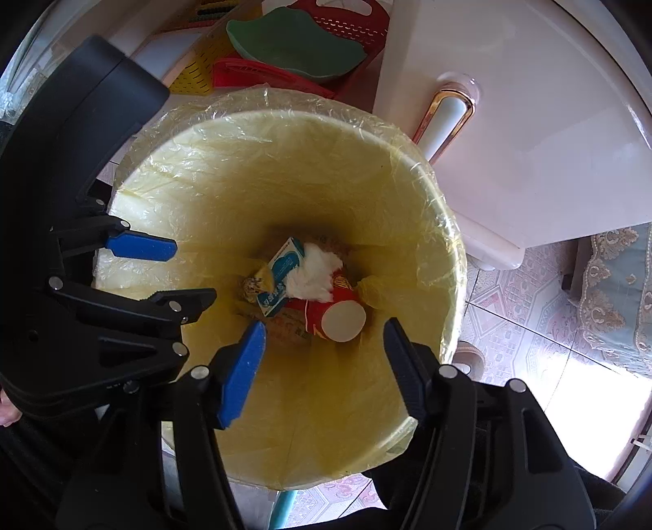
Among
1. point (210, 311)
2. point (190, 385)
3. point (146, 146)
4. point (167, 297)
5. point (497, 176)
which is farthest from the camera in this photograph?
point (210, 311)

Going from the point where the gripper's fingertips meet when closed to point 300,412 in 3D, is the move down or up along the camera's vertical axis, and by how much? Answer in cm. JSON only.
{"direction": "down", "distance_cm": 9.7}

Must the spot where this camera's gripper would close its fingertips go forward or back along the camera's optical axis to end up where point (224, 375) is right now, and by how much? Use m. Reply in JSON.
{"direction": "back", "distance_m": 0.054}

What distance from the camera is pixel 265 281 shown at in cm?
33.0

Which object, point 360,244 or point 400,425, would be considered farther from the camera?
point 360,244

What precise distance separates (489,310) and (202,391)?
0.494 meters

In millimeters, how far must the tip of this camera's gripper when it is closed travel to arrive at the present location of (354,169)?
102

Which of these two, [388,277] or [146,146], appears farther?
[388,277]

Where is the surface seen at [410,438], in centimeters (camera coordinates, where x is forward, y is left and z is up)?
(11.4, -4.9, -10.3)

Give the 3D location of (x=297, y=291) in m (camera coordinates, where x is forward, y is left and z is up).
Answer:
(0.298, 0.035, -0.035)

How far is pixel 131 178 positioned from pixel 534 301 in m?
0.666

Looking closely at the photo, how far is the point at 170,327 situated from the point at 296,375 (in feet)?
0.678

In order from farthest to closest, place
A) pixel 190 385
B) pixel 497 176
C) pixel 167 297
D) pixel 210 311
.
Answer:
pixel 210 311
pixel 497 176
pixel 167 297
pixel 190 385

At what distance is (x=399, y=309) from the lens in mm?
179

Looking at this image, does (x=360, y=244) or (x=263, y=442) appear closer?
(x=263, y=442)

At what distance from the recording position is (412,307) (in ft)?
0.516

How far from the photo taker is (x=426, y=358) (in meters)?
0.083

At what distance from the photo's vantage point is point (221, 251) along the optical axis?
26.7 cm

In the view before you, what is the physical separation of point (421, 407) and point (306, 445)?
125mm

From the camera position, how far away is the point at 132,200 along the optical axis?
0.146 m

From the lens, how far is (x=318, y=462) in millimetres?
126

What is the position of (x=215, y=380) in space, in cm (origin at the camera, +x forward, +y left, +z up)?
(7.2, 3.8, -4.0)

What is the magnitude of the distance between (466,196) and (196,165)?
26.5cm

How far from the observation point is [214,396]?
2.70 inches

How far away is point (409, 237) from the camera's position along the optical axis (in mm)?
148

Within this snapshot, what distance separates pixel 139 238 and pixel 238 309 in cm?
22.0

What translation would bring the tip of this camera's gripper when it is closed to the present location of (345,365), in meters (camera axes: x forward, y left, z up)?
(0.113, -0.018, -0.069)
